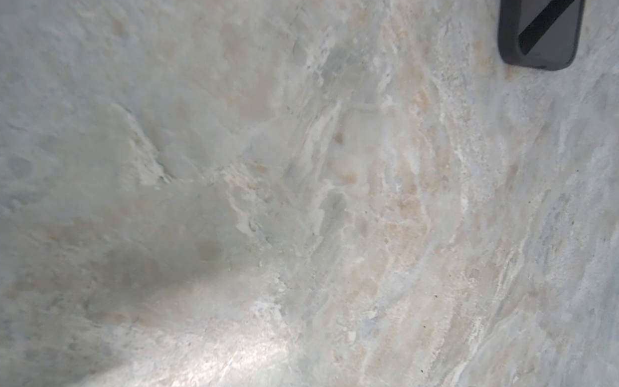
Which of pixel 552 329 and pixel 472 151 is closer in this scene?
pixel 472 151

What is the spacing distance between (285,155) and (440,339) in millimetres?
150

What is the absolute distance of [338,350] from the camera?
158 mm

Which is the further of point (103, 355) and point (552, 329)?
point (552, 329)

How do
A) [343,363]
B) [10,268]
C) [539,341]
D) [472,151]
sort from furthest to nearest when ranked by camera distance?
[539,341], [472,151], [343,363], [10,268]

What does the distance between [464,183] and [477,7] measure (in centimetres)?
8.5

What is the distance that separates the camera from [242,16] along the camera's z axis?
0.124 m

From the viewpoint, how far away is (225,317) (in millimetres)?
123

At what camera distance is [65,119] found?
94 millimetres

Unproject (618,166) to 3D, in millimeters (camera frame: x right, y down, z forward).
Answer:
(279, -19, 338)

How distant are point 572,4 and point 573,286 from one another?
213 millimetres

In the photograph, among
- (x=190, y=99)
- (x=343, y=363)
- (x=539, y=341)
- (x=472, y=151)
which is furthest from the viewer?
(x=539, y=341)

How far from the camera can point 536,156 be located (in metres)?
0.251

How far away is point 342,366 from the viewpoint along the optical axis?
160 mm

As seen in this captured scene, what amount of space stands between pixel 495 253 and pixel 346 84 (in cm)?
15.8

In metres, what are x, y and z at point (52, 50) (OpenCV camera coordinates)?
(-0.071, -0.036, 0.092)

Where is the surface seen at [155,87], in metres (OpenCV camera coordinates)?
(-0.049, -0.031, 0.108)

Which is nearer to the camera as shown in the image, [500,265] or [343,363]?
[343,363]

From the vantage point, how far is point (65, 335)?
0.093m

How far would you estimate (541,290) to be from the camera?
0.277 meters

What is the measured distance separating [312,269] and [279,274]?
1.7cm

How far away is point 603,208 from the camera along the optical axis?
331mm

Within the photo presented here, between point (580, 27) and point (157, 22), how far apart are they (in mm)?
259
